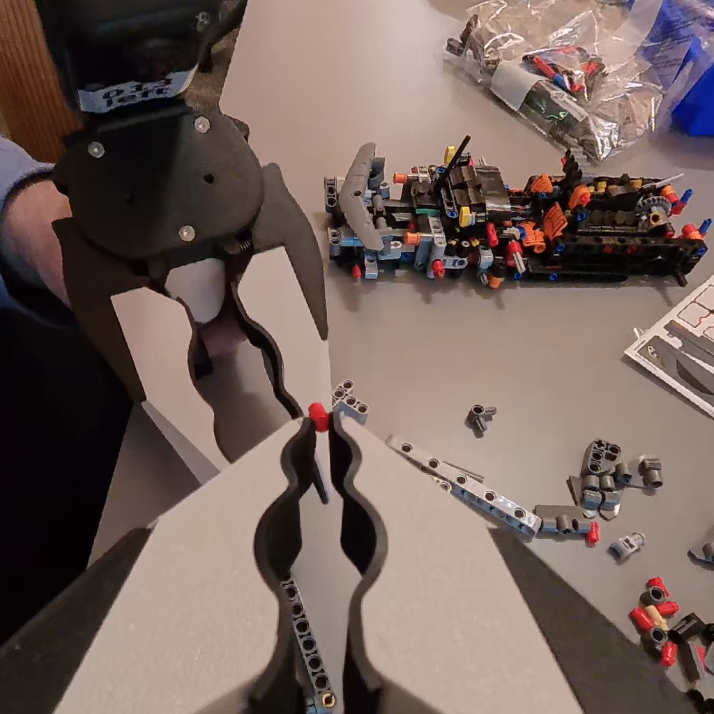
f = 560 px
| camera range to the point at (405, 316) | 0.367 m |
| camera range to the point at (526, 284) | 0.400 m |
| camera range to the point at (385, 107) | 0.541 m |
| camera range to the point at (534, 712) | 0.060 m |
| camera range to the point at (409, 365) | 0.340 m |
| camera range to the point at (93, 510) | 0.381 m |
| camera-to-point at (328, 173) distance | 0.465 m |
